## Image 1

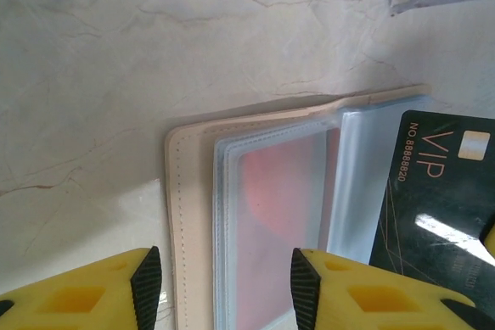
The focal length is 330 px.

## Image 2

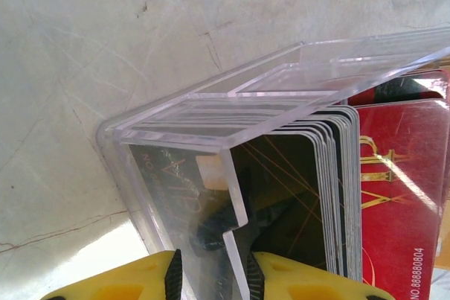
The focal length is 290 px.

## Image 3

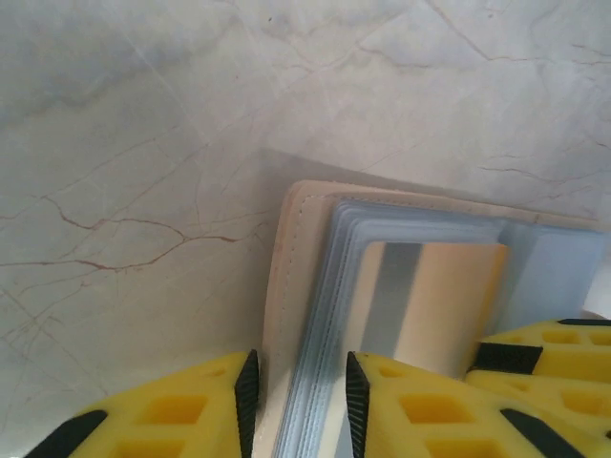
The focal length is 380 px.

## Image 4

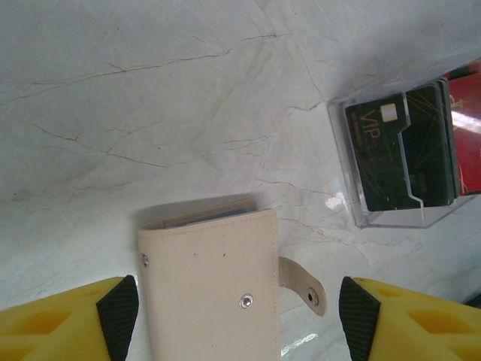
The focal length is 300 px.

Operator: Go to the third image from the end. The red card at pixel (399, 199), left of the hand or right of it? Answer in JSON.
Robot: {"result": "right"}
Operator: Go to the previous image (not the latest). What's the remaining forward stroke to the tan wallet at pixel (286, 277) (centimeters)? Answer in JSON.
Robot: {"result_cm": 0.9}
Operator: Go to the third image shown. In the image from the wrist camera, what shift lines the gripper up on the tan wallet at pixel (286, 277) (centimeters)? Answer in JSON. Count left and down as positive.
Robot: {"left_cm": 0.4, "down_cm": -2.2}
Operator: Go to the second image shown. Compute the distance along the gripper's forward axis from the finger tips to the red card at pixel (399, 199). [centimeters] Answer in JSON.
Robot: {"result_cm": 0.7}
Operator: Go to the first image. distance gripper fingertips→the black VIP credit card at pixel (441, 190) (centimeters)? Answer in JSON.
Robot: {"result_cm": 10.0}
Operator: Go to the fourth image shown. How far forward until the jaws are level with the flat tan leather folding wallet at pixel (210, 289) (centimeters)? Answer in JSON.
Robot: {"result_cm": 4.9}
